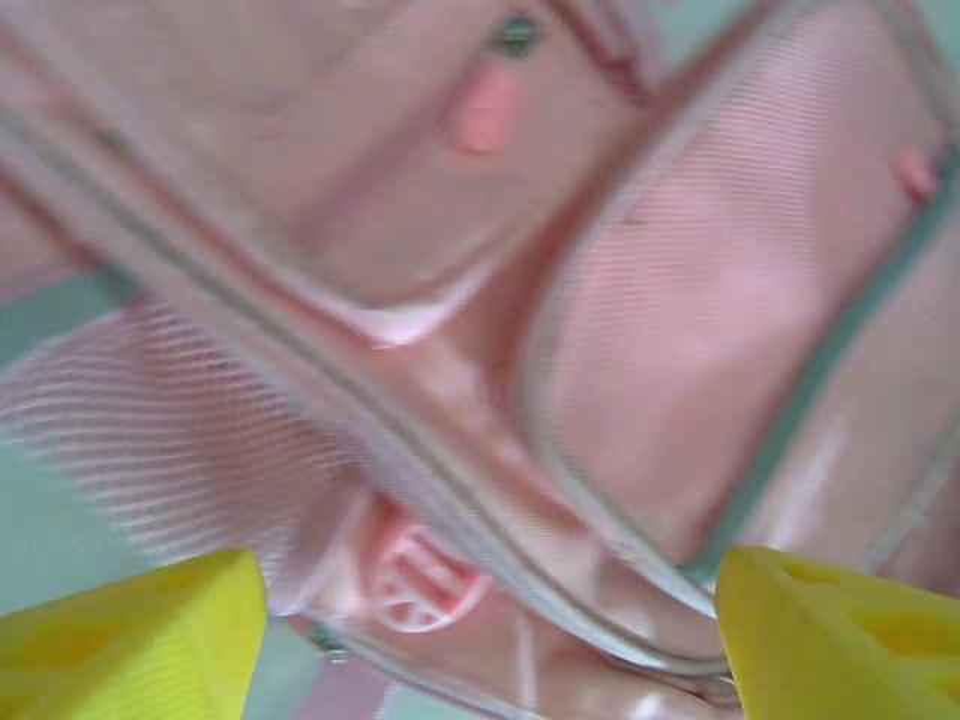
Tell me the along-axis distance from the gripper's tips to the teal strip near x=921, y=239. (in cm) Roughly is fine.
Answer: 14
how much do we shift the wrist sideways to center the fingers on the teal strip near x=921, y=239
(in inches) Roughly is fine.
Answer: 6 to the right
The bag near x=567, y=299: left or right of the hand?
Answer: right
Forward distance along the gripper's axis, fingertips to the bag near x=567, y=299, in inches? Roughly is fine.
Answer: 3
